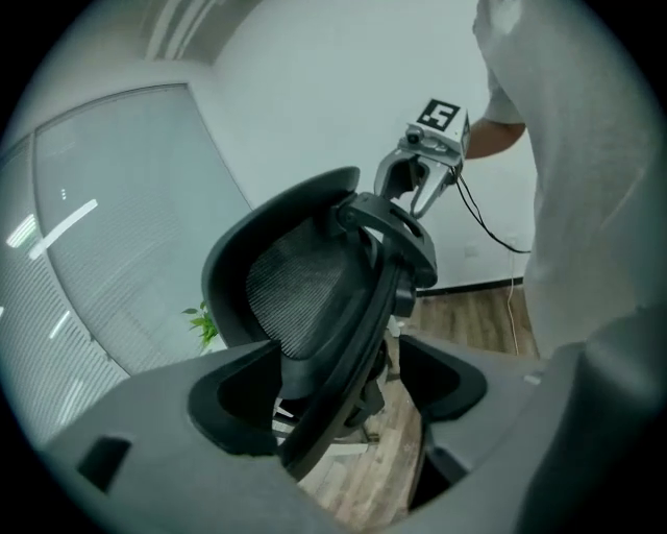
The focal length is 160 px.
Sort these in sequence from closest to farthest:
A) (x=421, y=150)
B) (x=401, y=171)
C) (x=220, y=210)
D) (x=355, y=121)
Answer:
1. (x=421, y=150)
2. (x=401, y=171)
3. (x=355, y=121)
4. (x=220, y=210)

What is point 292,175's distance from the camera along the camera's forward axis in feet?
3.211

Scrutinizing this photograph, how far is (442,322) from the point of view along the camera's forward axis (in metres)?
0.980

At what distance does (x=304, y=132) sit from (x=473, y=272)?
144.3 centimetres

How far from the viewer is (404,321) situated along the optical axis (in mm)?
1168

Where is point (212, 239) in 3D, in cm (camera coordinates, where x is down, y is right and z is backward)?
(-14.6, -70.0, -74.1)

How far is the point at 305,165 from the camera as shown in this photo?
2.972ft

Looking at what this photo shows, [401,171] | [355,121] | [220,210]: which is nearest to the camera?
[401,171]

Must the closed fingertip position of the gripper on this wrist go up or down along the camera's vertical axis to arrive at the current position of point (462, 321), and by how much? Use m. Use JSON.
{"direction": "down", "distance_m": 0.342}

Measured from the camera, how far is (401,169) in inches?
8.94

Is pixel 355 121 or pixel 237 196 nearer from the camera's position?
pixel 355 121

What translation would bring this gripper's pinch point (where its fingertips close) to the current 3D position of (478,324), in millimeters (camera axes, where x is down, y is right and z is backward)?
(346, 941, -692)

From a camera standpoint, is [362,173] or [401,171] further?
[362,173]

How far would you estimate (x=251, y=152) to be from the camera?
935 mm

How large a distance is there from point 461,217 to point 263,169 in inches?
53.60

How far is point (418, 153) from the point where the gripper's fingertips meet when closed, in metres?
0.268

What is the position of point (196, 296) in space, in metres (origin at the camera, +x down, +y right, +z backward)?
(0.161, -0.716, -0.638)

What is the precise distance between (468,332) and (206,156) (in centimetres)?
203.1

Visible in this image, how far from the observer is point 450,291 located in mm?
1074

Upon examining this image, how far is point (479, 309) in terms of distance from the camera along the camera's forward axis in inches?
34.38

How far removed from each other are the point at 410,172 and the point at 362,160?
702 millimetres

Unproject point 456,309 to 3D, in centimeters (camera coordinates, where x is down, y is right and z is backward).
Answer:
(33.0, 90.0, -99.0)

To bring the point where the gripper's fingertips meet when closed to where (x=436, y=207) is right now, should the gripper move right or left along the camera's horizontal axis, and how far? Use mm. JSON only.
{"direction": "right", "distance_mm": 554}

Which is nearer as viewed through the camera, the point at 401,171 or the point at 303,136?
the point at 401,171

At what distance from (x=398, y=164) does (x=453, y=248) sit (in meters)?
0.933

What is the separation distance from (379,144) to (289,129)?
1.901ft

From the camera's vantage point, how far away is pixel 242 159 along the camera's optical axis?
0.933 metres
